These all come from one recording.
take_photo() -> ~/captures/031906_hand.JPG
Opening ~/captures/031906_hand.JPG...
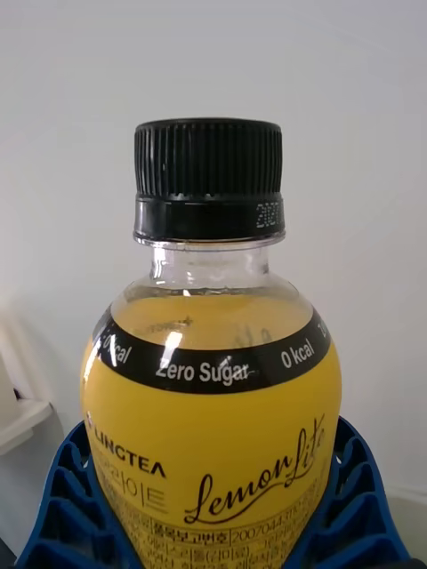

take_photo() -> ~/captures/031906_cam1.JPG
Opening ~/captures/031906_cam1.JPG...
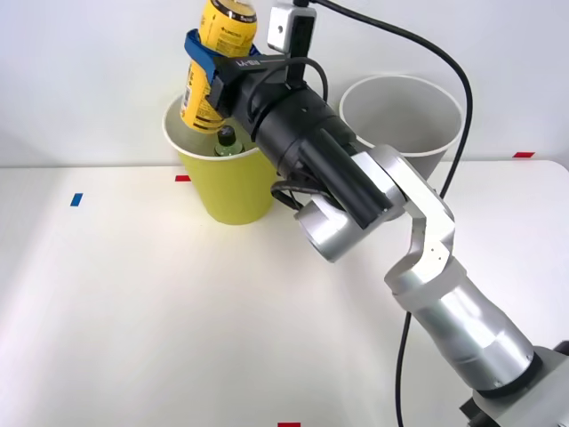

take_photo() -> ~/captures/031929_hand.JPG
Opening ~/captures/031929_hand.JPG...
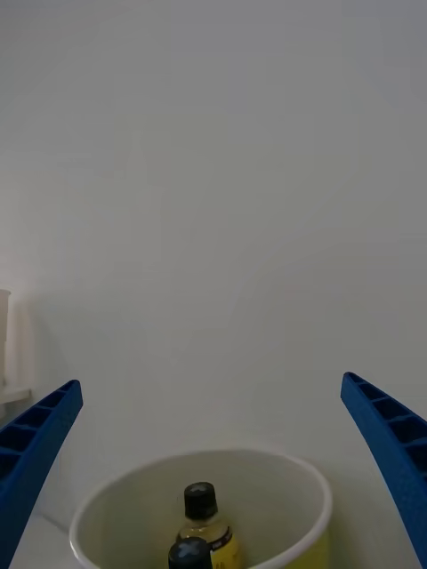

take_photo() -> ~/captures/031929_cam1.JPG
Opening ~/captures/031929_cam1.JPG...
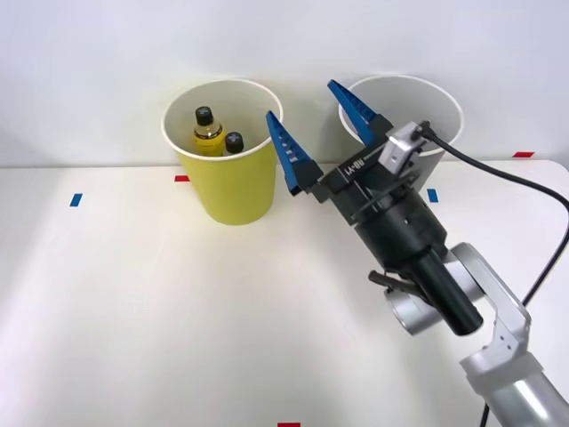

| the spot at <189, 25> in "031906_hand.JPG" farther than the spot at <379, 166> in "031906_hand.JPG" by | 1.7 inches |
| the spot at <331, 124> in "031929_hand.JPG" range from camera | 12.4 inches |
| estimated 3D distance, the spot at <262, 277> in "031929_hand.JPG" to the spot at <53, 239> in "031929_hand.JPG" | 20.2 inches |
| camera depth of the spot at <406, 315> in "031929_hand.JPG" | 10.6 inches |
